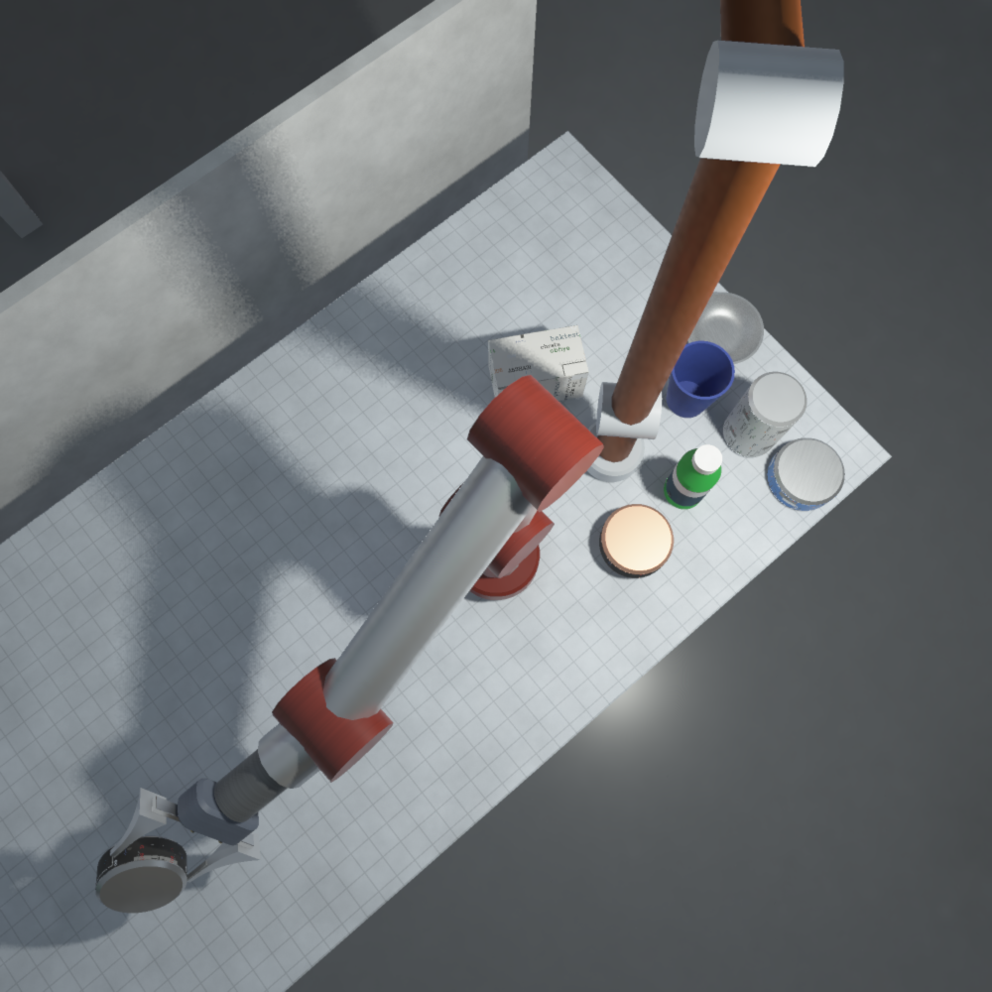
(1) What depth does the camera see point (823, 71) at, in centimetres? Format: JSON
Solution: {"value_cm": 44.3}
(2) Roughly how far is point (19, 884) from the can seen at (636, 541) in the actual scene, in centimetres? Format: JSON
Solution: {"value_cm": 78.4}
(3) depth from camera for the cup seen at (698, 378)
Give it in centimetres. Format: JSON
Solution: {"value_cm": 111.4}
